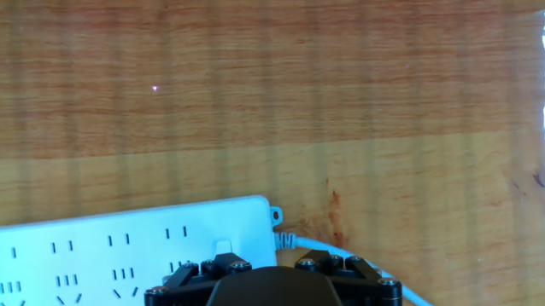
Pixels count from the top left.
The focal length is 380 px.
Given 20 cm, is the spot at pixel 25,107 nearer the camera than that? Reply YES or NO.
NO.
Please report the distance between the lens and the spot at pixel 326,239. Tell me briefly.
Approximately 31.4 cm.
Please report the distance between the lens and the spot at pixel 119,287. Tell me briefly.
Somewhere near 28.4 cm.
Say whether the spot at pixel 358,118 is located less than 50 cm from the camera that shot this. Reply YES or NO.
YES.
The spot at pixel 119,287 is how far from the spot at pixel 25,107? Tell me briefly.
I'd say 16.4 cm.
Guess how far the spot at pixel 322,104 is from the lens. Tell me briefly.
The camera is 31.4 cm from the spot at pixel 322,104.
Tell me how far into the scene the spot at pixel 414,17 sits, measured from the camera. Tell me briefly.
The spot at pixel 414,17 sits about 31.4 cm away.
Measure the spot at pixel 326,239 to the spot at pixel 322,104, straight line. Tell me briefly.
The distance is about 11.0 cm.
